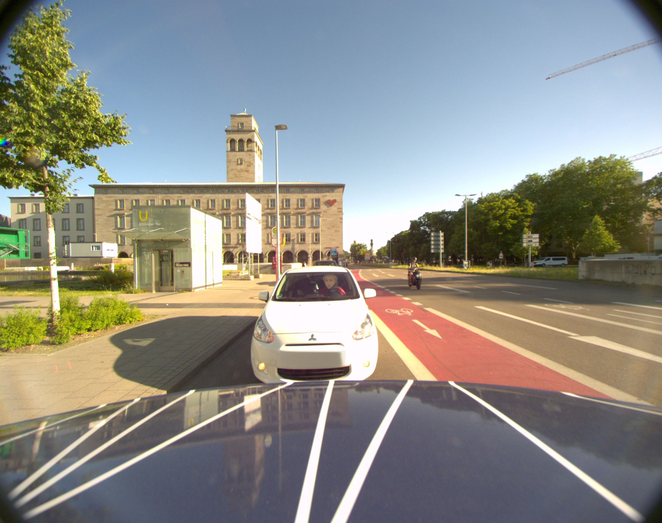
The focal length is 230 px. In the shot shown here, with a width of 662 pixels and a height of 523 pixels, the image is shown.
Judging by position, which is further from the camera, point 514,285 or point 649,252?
point 649,252

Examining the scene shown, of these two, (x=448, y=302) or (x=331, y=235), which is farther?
(x=331, y=235)

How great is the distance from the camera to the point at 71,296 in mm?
10629

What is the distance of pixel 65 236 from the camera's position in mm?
58306

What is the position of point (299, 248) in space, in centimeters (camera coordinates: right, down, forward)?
(-785, -377, 5599)

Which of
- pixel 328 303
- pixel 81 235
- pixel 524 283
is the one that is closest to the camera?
pixel 328 303

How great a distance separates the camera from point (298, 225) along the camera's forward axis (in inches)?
2201

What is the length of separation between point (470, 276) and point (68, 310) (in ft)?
74.4

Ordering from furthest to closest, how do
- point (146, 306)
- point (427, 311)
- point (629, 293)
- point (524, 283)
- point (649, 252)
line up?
point (649, 252)
point (524, 283)
point (629, 293)
point (146, 306)
point (427, 311)

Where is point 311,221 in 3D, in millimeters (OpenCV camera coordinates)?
(-4896, -10150, 55945)

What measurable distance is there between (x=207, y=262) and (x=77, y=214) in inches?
2901

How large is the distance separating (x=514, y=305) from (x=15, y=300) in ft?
61.9

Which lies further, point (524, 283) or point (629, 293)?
point (524, 283)

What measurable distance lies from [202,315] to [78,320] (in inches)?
102

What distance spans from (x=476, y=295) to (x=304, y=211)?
49.3m

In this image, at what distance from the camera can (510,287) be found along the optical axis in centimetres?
1222

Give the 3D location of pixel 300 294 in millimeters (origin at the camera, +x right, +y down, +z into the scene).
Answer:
(-648, 621, 4804)

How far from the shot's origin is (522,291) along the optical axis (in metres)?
10.7

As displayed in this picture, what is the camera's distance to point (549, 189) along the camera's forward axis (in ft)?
190

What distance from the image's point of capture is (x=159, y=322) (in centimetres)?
643

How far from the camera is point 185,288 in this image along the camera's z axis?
37.3 feet

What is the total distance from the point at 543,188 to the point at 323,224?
58.8 m

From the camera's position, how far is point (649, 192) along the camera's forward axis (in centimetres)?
4914
